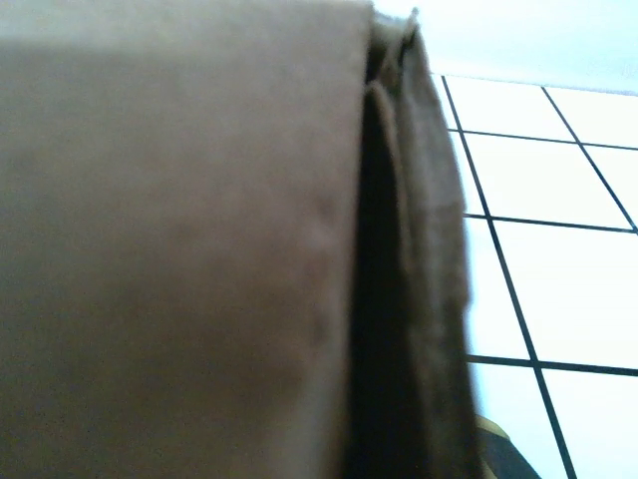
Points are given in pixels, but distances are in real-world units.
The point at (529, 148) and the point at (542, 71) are 6.5 inches apart.
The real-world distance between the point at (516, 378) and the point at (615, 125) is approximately 11.4 inches.
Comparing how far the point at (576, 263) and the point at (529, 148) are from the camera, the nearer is the point at (576, 263).
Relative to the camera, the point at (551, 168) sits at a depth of 11.7 inches.
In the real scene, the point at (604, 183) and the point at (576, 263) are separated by 3.9 inches, point to point.
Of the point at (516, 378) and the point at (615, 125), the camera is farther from the point at (615, 125).
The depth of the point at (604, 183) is 11.4 inches.
